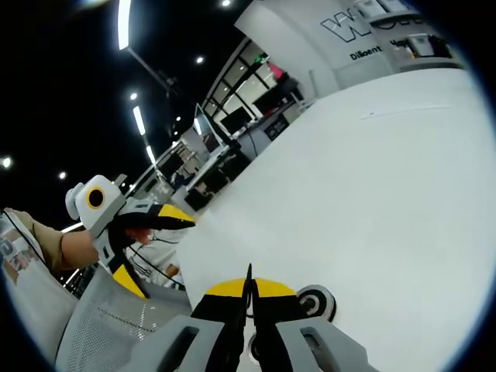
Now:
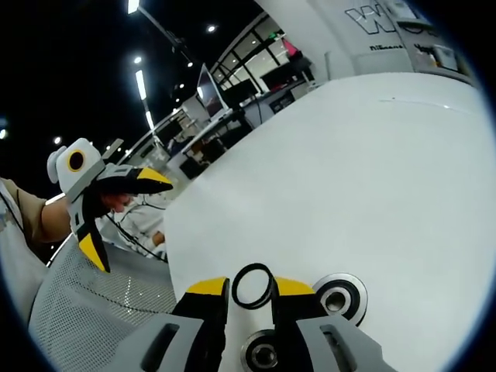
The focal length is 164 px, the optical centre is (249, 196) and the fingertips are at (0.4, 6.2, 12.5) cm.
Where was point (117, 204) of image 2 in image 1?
[142, 237]
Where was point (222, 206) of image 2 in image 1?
[232, 237]
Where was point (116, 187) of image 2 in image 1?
[139, 223]
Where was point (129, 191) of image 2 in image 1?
[153, 227]
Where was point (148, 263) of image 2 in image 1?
[166, 291]
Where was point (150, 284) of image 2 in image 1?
[171, 309]
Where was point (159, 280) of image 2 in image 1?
[179, 305]
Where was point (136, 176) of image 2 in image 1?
[157, 213]
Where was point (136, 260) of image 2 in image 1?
[155, 289]
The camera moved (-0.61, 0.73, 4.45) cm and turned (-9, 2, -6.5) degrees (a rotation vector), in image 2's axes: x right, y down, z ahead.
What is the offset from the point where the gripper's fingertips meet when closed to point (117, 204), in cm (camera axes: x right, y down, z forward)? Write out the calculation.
In image 1: (142, 237)
Lens distortion: too large to triangulate
Depth by eye ≈ 18.6 cm
Right of the camera ≈ -19.7 cm
Down from the camera ≈ 1.1 cm
Offset = (right, down, depth) - fingertips = (-19.7, 1.1, 18.6) - (0.4, 6.2, 12.5) = (-20.1, -5.1, 6.1) cm
Between the fingers? no
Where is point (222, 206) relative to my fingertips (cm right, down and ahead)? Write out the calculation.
In image 1: (232, 237)
Lens distortion: small
With the camera's turn undone = (232, 237) rotated by (9, -2, 6.5) degrees = (224, 208)
Parallax in x = 224 - 222 = 2 px, too small to triangulate
Depth by eye ≈ 28.3 cm
Right of the camera = (x - centre x) * depth / focal length = (222 - 249) * 28.3 / 164 = -4.7 cm
Down from the camera = (y - centre y) * depth / focal length = (206 - 196) * 28.3 / 164 = 1.7 cm
Offset = (right, down, depth) - fingertips = (-4.7, 1.7, 28.3) - (0.4, 6.2, 12.5) = (-5.1, -4.5, 15.8) cm
Between the fingers? no
